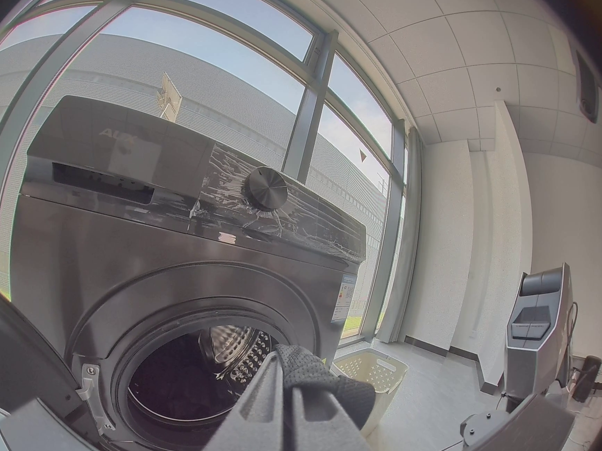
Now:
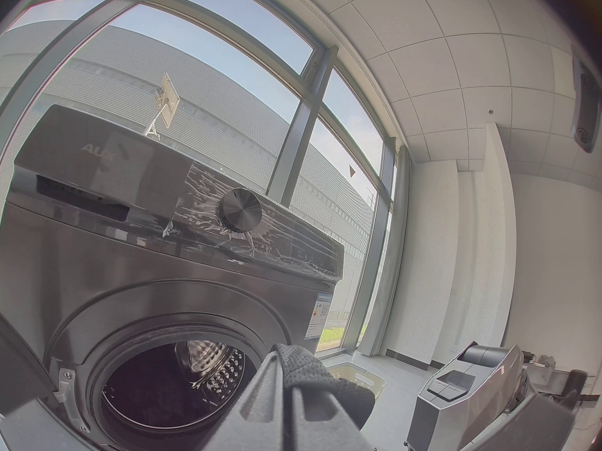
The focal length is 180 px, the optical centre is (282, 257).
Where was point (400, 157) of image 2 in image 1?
[410, 139]
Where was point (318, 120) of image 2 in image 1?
[325, 106]
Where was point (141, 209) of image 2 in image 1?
[166, 189]
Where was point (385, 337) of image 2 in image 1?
[403, 323]
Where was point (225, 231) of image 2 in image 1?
[252, 210]
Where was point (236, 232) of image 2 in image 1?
[264, 210]
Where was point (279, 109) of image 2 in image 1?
[283, 99]
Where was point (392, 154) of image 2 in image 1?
[401, 136]
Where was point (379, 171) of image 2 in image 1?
[390, 155]
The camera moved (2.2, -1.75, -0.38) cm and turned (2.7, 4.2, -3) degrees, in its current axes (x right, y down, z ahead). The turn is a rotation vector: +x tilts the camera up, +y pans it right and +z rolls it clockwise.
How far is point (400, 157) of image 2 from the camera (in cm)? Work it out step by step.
Match in image 1: (410, 139)
Lens distortion: too large to triangulate
Estimated depth ≈ 202.7 cm
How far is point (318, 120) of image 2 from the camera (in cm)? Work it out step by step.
Match in image 1: (325, 106)
Lens distortion: too large to triangulate
Estimated depth ≈ 120.6 cm
